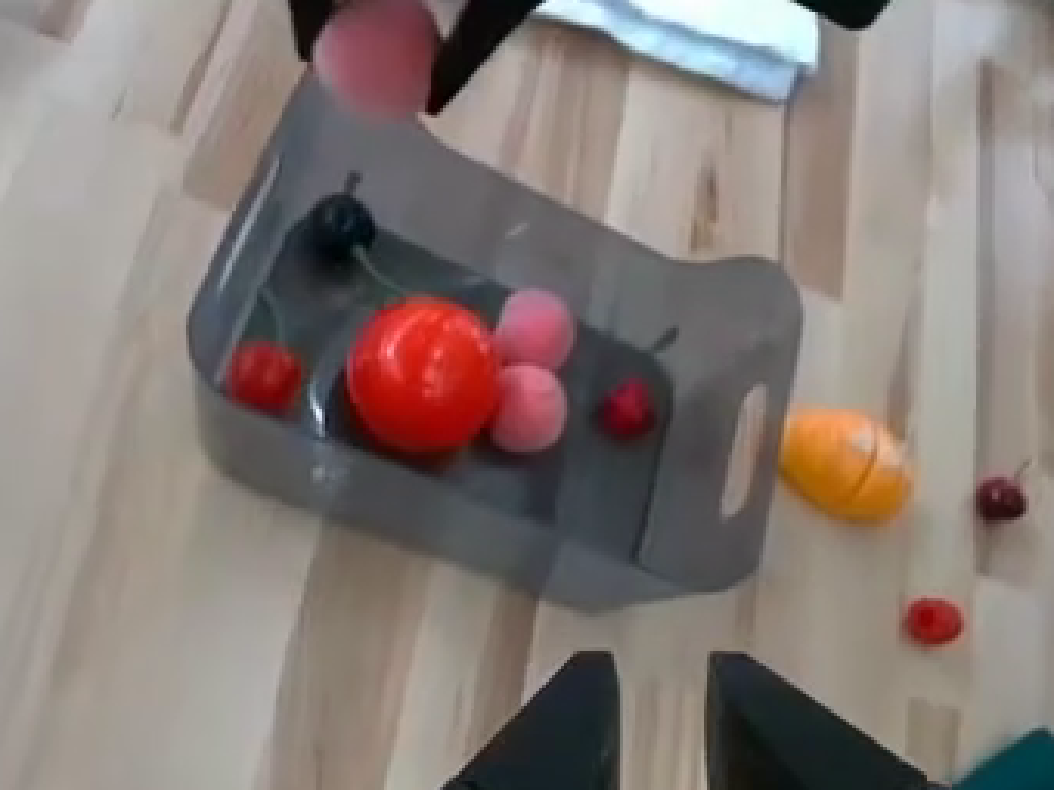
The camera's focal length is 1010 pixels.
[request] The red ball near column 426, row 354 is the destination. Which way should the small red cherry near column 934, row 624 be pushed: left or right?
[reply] Left
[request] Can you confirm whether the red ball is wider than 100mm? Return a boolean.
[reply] False
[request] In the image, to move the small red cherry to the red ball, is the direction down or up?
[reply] Up
